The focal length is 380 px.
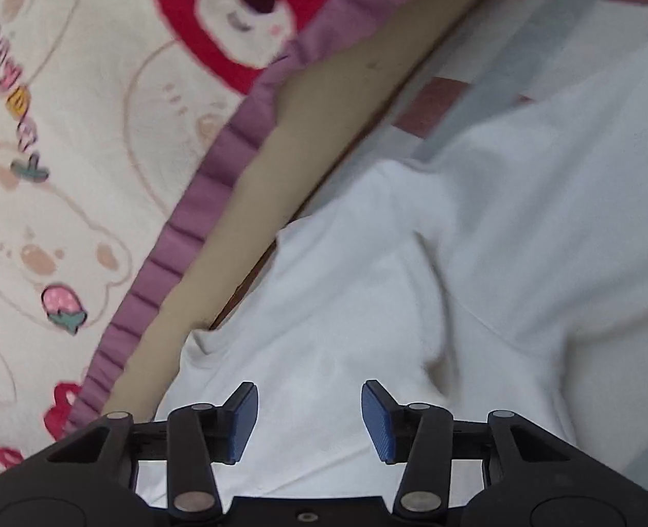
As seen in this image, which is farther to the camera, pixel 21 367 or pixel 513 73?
pixel 21 367

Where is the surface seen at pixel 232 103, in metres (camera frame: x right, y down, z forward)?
(-0.088, -0.160, 0.350)

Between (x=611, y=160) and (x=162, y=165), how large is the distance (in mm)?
368

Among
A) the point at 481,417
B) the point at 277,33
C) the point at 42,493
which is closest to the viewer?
the point at 42,493

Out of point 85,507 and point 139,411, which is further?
point 139,411

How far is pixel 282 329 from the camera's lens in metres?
0.329

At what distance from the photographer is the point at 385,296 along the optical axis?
0.242 m

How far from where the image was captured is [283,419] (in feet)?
0.867

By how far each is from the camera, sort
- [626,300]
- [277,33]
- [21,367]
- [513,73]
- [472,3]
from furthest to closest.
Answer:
[21,367]
[472,3]
[277,33]
[513,73]
[626,300]

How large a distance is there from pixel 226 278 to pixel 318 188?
0.154 metres

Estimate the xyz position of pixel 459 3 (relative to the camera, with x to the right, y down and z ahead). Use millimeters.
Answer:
(158, -303, 348)

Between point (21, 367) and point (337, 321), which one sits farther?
point (21, 367)

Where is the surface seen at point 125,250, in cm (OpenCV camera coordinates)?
(-22.1, -1.9, 39.0)

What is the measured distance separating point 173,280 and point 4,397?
1.346ft

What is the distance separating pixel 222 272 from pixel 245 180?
11.6 centimetres

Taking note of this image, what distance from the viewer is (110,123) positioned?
319mm

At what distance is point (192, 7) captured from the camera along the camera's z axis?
11.10 inches

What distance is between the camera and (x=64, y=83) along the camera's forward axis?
287mm

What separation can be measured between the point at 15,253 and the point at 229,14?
364mm

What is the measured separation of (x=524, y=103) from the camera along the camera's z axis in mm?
228

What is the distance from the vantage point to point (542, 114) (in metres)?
0.206

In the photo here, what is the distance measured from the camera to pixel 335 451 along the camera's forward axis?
8.44 inches

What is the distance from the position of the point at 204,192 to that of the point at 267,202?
76 mm
